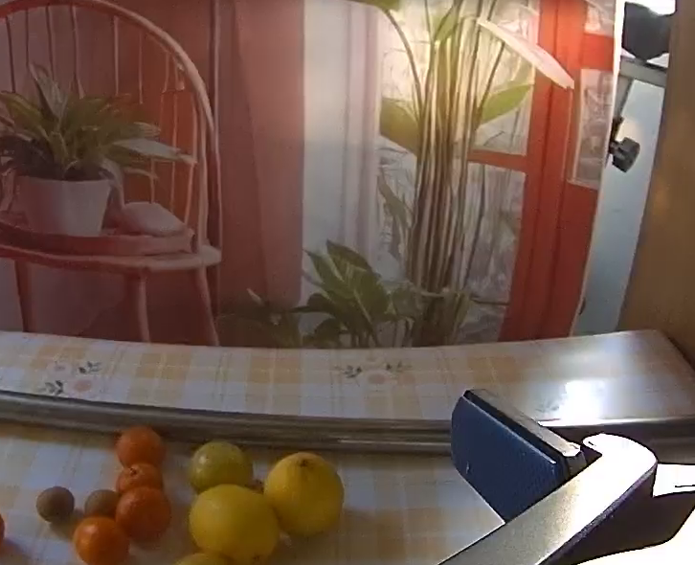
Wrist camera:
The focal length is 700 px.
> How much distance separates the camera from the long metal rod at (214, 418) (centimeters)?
It's about 55.8 centimeters away.
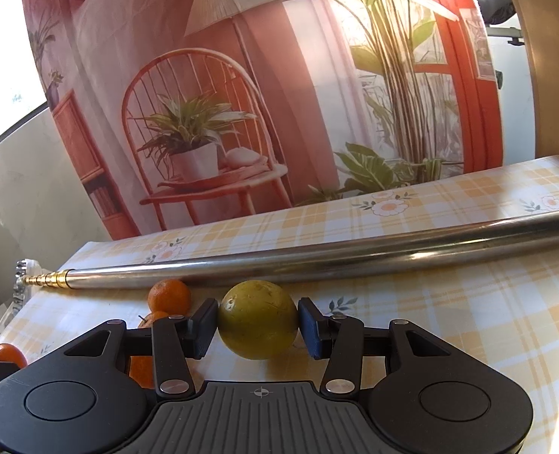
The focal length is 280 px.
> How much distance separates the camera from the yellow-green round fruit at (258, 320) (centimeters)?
It's about 12.8 centimeters away.
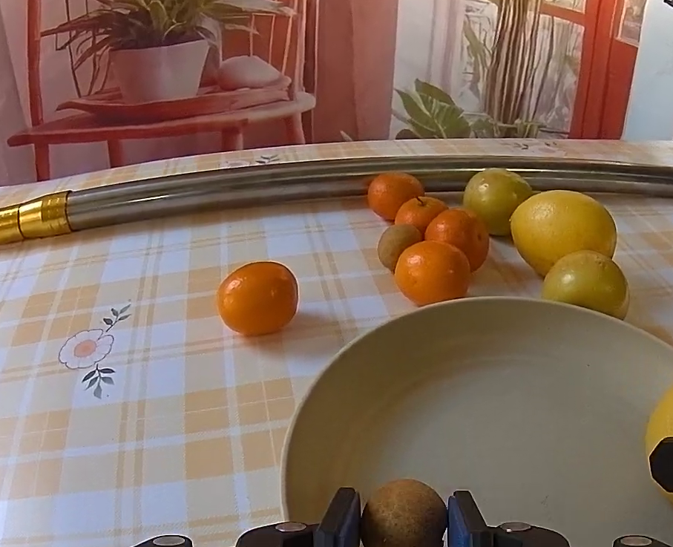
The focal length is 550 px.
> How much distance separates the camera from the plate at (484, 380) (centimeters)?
It's about 23.3 centimeters away.
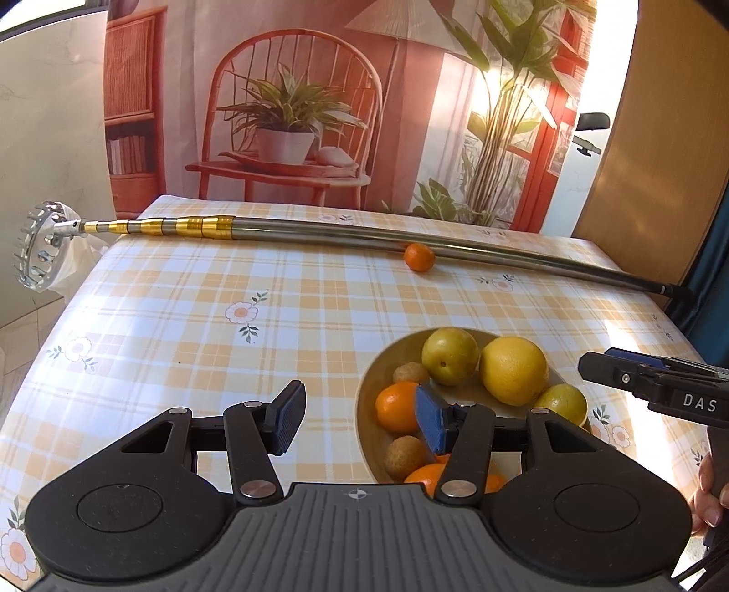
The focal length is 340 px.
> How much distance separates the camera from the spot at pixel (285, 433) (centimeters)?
It's about 10.3 centimeters away.
